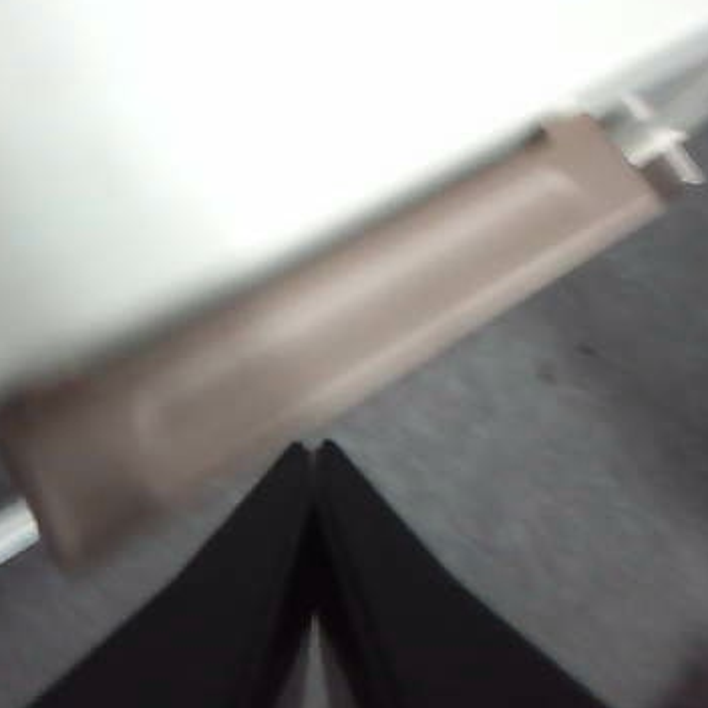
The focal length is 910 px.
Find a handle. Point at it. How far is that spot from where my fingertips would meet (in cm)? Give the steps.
Where the fingertips would meet: at (322, 465), depth ≈ 12.3 cm
Handle: at (340, 318), depth ≈ 16.2 cm
Ahead = object depth - fingertip depth = 16.2 - 12.3 = 3.9 cm
Right of the fingertips ≈ 0.4 cm
Down from the fingertips ≈ -1.7 cm
Total distance = sqrt(ahead^2 + right^2 + down^2) = sqrt(3.9^2 + 0.4^2 + (-1.7)^2) = 4.3 cm
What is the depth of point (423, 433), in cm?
36.9
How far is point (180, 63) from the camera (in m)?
0.16
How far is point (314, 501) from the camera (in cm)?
10.3
